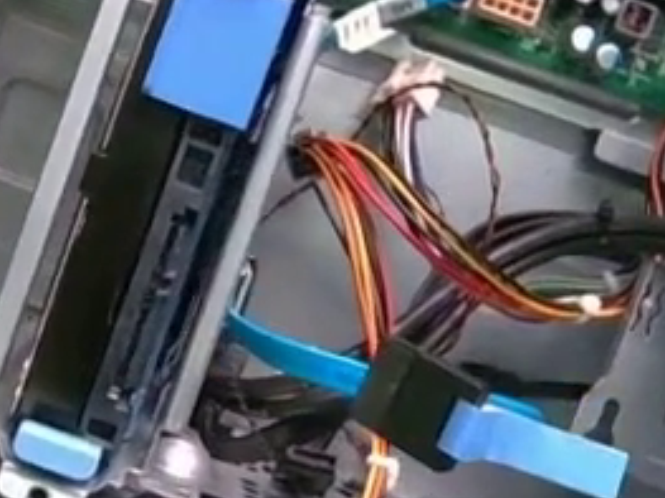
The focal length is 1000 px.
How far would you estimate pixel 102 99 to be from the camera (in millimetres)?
190

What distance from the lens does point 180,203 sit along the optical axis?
0.626ft

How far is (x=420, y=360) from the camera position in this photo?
148mm

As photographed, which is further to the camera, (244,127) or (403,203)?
(403,203)

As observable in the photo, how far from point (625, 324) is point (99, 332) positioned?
167 mm

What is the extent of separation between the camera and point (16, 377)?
19.0cm

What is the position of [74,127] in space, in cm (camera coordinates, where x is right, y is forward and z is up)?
(-4.9, 18.6, 2.3)

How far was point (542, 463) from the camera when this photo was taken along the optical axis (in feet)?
0.516

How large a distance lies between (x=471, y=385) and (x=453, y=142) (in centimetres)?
20.9

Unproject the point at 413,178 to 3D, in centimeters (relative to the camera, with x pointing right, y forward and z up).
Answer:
(2.4, 31.3, 2.2)

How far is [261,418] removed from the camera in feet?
0.923

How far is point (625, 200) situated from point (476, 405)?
229mm

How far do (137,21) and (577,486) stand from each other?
11.3 cm

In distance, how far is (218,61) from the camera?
0.185 m

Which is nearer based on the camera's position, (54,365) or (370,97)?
(54,365)

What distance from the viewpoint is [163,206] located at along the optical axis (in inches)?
7.49

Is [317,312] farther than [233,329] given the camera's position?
Yes
